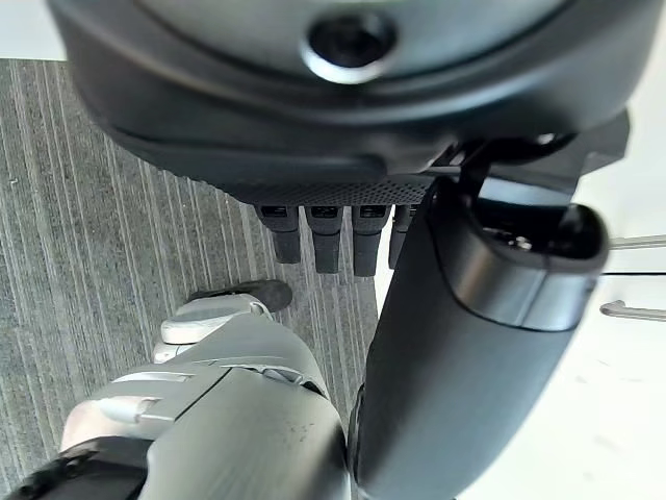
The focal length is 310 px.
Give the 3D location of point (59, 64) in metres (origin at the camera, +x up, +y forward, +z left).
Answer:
(0.324, 0.501, 0.470)

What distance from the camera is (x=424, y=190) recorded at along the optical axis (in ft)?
0.330

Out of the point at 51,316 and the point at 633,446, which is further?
the point at 51,316

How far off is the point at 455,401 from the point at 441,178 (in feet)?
0.151

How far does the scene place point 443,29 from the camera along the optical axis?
4.2 cm

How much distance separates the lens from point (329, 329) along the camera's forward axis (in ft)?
2.269

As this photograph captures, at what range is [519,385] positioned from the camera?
6.0 cm

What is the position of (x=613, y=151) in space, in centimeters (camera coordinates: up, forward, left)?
(2.2, 6.1, -5.2)

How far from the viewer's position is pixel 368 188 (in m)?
0.101

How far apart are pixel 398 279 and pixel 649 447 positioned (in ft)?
1.300

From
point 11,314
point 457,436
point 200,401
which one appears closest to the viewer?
point 457,436

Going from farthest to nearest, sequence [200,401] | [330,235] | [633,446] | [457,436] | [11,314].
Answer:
[11,314], [633,446], [330,235], [200,401], [457,436]

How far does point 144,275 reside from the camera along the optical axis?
21.91 inches

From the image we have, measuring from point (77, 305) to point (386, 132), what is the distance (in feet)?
2.179

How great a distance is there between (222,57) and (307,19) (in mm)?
14

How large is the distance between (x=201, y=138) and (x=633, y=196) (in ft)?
1.184

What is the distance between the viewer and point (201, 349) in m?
0.146

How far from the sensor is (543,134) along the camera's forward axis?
5.4 centimetres

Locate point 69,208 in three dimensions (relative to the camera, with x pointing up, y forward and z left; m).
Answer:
(0.088, 0.515, 0.460)

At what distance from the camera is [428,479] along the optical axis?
0.080m

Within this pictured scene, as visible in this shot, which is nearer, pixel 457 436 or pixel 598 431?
pixel 457 436

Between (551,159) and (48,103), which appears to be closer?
(551,159)

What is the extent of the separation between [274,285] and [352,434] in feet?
1.818
